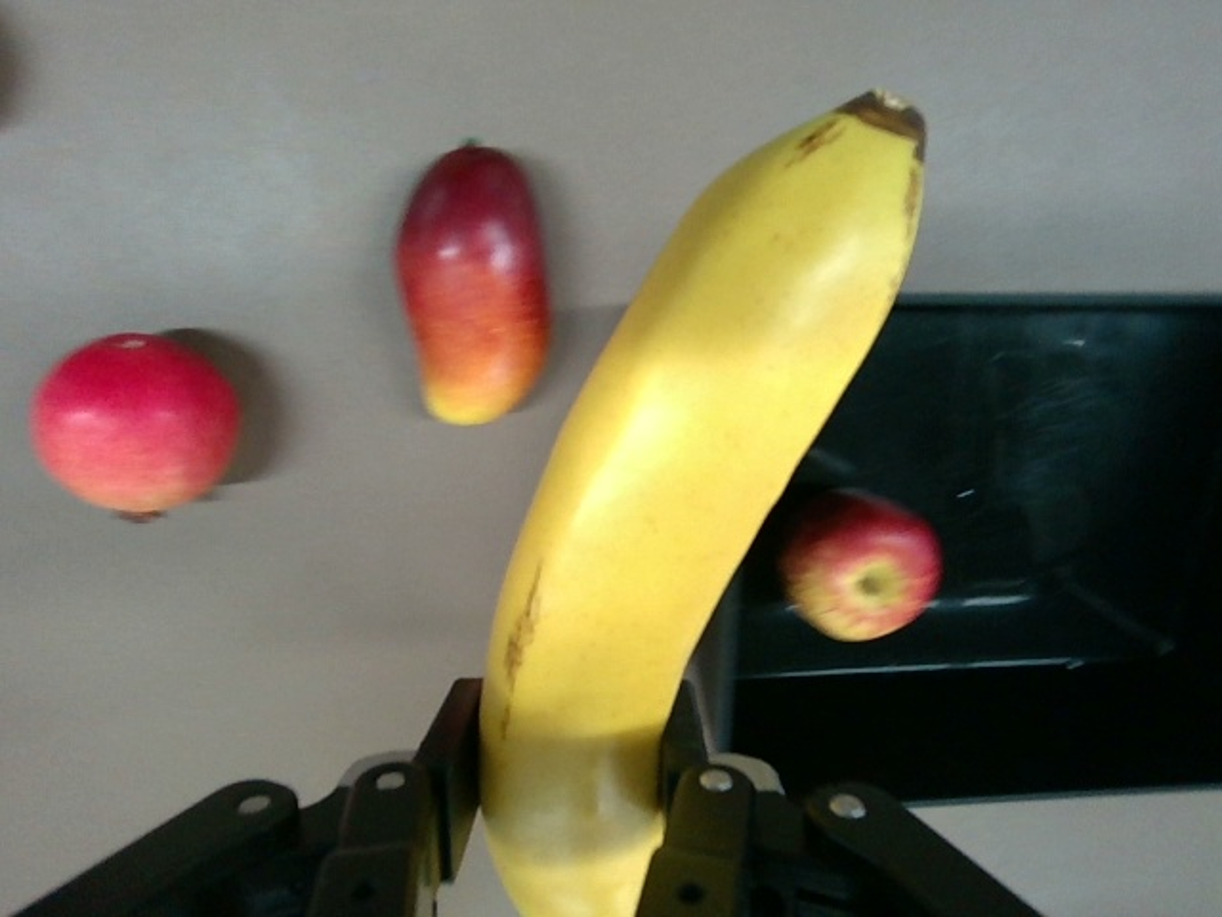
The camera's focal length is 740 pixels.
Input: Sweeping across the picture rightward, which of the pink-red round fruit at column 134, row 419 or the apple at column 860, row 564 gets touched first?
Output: the pink-red round fruit
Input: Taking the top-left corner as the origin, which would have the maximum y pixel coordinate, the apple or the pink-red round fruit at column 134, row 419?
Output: the apple
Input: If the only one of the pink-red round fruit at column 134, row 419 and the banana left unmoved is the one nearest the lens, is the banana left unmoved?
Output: yes
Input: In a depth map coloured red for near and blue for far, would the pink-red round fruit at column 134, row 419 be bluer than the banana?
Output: yes
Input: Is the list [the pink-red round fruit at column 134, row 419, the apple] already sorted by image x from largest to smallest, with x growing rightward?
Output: no
